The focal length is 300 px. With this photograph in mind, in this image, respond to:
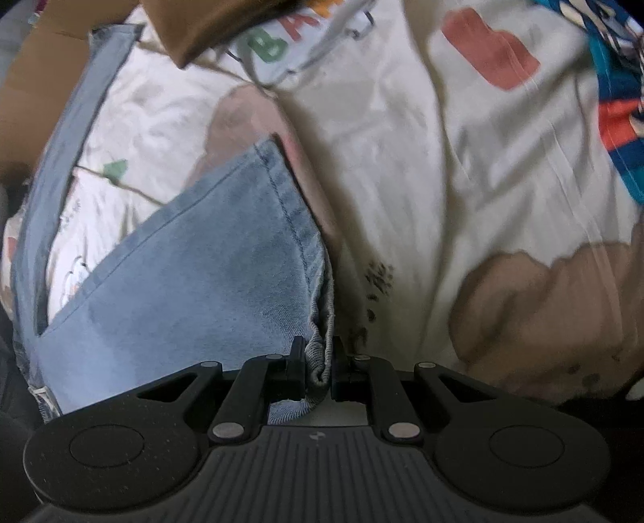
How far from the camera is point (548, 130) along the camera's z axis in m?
0.138

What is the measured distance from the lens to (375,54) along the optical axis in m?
0.183

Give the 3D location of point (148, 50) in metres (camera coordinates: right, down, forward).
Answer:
(-0.246, -0.323, 0.283)

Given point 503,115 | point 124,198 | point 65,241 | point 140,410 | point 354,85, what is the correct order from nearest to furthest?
point 140,410
point 503,115
point 354,85
point 124,198
point 65,241

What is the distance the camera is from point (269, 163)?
20.0 cm

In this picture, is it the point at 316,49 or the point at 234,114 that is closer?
the point at 316,49

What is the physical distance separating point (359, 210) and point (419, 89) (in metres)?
0.097

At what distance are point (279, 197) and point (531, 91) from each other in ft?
0.624

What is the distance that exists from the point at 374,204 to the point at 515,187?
9.7 centimetres

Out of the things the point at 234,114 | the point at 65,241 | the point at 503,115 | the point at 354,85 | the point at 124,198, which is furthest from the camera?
the point at 65,241

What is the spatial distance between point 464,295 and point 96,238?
1.427 feet

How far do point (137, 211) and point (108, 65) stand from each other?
1.170 feet

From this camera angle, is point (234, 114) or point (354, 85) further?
point (234, 114)

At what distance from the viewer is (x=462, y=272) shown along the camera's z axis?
0.175 m

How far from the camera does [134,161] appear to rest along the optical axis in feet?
0.956

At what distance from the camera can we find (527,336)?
15.7 cm

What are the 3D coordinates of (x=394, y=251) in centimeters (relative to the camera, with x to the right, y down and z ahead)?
(4.7, -1.6, 18.9)

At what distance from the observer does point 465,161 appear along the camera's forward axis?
16.7 centimetres

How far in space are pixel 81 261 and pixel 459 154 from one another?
1.652 ft

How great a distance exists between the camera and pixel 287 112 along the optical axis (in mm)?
217

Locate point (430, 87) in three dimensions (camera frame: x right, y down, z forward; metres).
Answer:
(0.073, -0.125, 0.161)

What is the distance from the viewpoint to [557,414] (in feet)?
0.174

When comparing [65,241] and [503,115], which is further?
[65,241]
